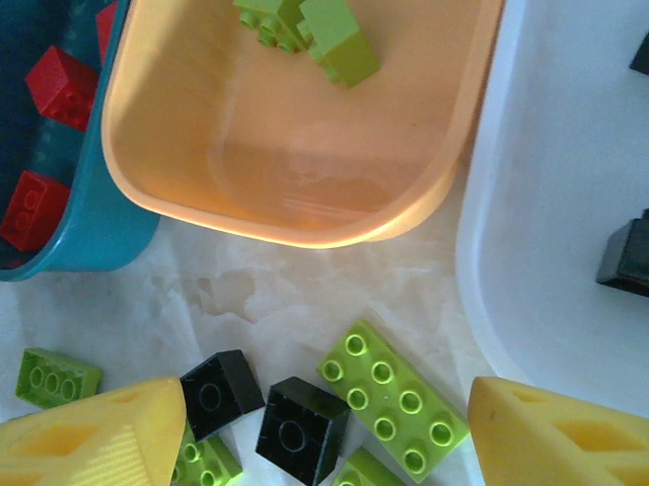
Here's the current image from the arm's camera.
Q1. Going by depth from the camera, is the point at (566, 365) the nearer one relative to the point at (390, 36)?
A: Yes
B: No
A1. A

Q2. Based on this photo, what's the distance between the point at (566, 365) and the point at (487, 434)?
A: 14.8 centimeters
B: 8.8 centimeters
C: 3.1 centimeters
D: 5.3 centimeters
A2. B

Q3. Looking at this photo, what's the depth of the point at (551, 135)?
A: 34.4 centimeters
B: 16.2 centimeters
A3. B

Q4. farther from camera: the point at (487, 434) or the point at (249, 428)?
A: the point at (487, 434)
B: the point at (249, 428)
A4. B

